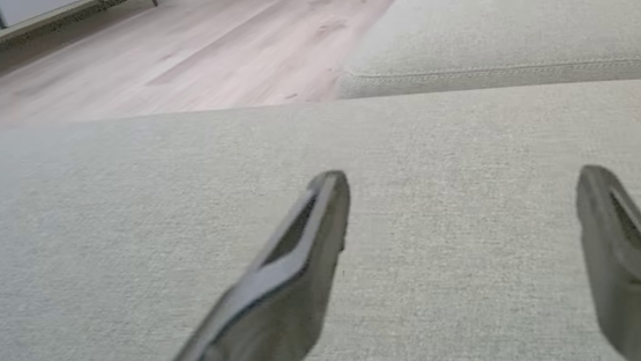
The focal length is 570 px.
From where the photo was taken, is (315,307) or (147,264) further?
(147,264)

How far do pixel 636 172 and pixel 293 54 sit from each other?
1753mm

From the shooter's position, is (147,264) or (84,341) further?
(147,264)

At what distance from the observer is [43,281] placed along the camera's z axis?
0.345m

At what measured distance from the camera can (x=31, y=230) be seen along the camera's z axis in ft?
1.306

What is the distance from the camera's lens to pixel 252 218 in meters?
0.342

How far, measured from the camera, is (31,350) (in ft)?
0.985

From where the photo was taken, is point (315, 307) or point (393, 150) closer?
point (315, 307)

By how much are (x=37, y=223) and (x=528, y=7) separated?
1.851 feet

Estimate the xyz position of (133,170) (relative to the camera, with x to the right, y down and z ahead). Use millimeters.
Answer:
(-128, -8, 443)

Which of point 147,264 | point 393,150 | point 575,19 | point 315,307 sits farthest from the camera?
point 575,19

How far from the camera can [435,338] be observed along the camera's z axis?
0.764ft

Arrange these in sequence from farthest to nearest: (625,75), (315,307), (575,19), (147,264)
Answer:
(575,19) > (625,75) > (147,264) > (315,307)

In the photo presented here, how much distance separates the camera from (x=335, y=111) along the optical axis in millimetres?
474

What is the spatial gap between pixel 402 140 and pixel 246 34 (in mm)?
2061

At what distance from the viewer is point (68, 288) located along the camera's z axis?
332mm

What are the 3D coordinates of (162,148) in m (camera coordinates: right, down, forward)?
(-0.117, -0.025, 0.471)

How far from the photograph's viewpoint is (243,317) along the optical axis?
0.258 feet

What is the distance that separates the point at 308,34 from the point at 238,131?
5.815 ft

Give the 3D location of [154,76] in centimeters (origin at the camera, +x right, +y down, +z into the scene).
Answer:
(-53.9, -34.9, 205.0)

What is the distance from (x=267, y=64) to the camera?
75.98 inches

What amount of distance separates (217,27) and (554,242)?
244.1cm

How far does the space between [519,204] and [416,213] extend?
0.055 metres
